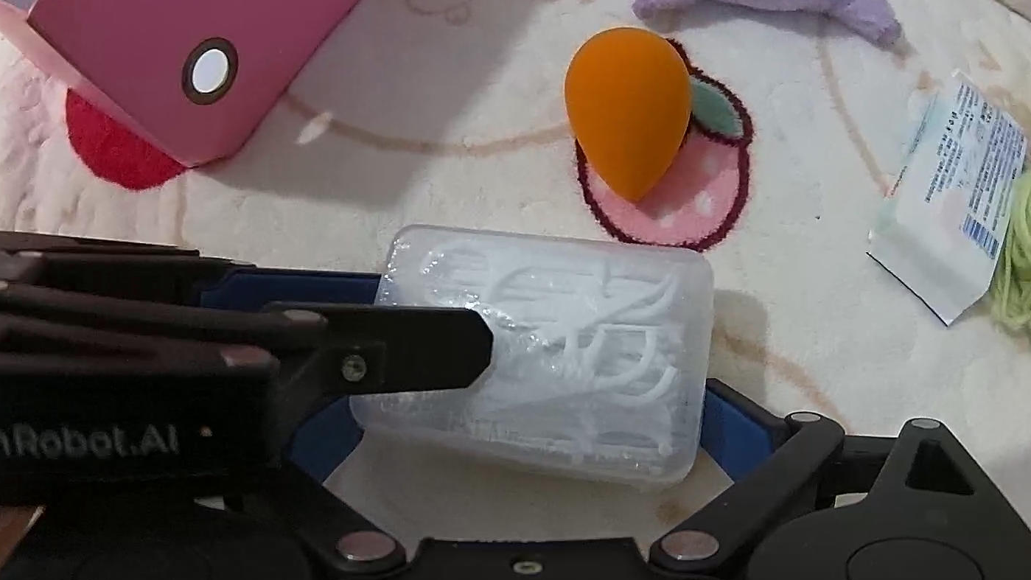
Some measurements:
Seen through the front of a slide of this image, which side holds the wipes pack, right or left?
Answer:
right
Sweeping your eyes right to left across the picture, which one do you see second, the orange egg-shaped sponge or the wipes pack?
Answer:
the orange egg-shaped sponge
